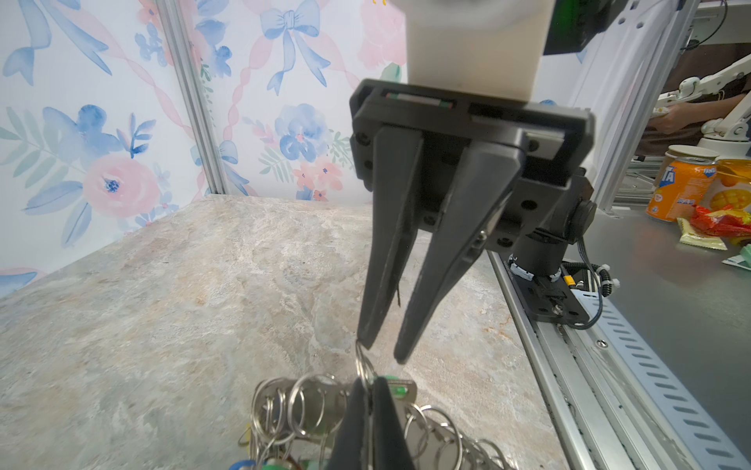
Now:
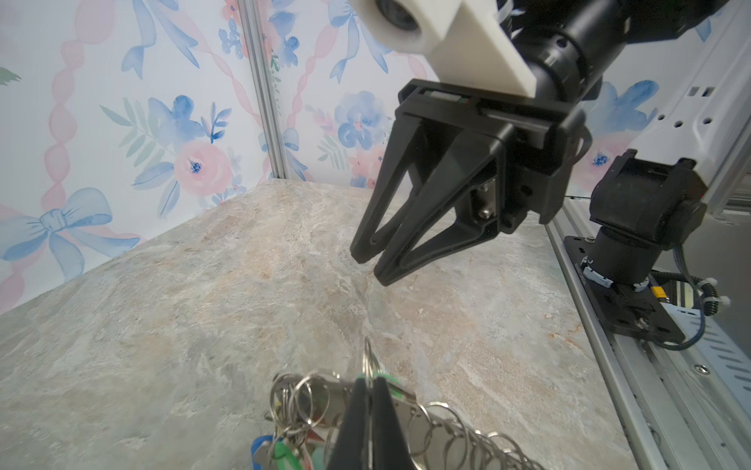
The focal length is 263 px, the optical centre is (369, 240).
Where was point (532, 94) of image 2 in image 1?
moved
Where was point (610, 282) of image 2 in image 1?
[532, 275]
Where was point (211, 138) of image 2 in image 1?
[131, 152]
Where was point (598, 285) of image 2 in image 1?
[522, 279]
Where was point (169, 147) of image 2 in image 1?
[74, 163]
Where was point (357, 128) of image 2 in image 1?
[299, 140]
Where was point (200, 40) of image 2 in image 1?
[111, 45]
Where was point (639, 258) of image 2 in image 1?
[552, 252]
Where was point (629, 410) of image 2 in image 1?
[551, 389]
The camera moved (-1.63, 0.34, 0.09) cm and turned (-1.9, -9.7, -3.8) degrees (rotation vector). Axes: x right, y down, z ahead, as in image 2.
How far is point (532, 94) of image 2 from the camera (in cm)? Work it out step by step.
In image 1: it moved, so can't triangulate
Depth ≈ 12.8 cm
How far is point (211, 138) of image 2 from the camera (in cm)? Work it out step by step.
In image 1: (131, 152)
Lens distortion: small
With the camera's turn undone = (131, 152) rotated by (1.9, 9.7, 3.8) degrees = (205, 141)
Parallax in x = 205 − 211 = -6 px, too small to triangulate
Depth ≈ 63.2 cm
